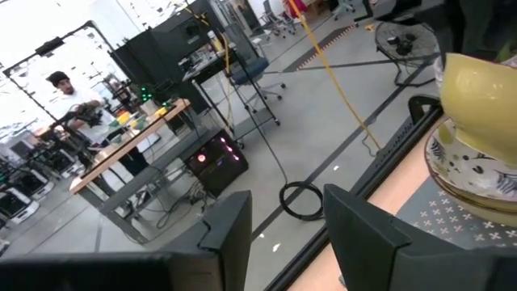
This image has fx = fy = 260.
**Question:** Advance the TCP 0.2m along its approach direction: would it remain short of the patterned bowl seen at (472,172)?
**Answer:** No.

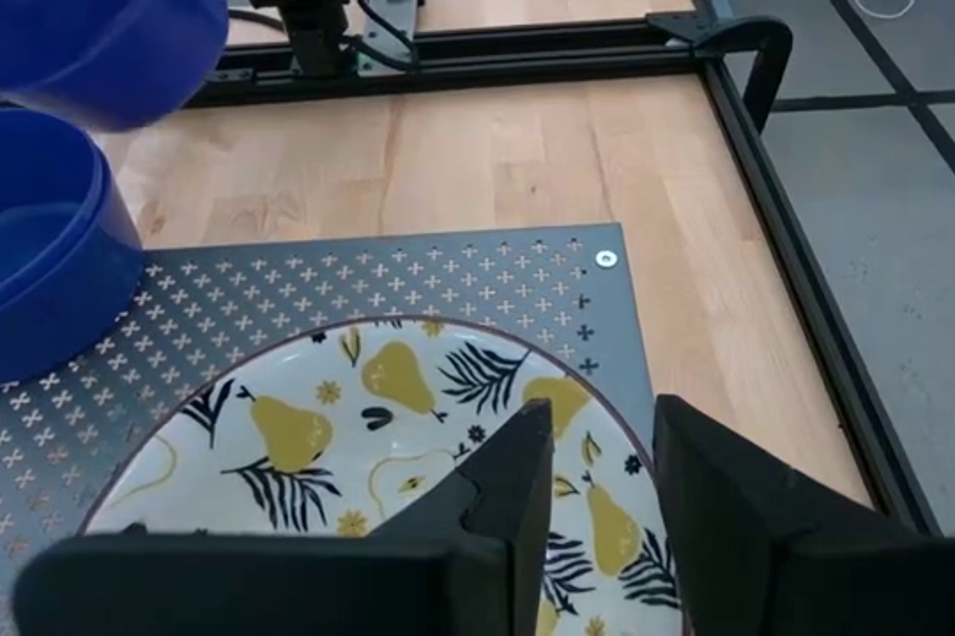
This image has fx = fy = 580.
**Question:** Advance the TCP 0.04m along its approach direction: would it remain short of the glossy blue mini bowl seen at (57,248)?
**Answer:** Yes.

